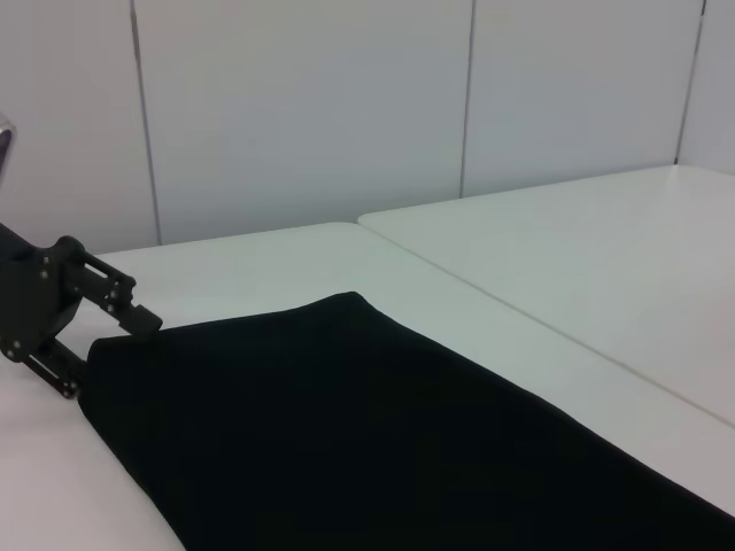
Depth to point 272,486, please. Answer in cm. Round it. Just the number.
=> 36
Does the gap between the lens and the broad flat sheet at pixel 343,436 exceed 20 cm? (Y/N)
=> Y
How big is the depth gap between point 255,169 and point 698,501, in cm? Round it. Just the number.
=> 43
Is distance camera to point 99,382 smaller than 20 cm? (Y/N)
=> N
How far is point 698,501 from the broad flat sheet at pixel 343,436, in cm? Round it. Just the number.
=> 19
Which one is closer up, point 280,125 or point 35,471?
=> point 35,471
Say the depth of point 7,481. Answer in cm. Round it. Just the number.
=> 36
